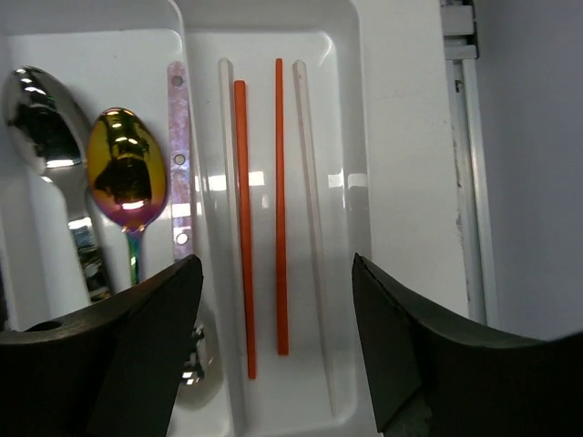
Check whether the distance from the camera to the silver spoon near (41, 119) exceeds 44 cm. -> no
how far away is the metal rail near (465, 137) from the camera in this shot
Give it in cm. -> 27.3 cm or so.
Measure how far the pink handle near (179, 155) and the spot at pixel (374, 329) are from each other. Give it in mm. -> approx 154 mm
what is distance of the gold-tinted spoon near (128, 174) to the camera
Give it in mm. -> 189 mm from the camera.
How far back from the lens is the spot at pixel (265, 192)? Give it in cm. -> Somewhere near 22.7 cm.
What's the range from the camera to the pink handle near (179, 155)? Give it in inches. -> It's about 8.2 in away.
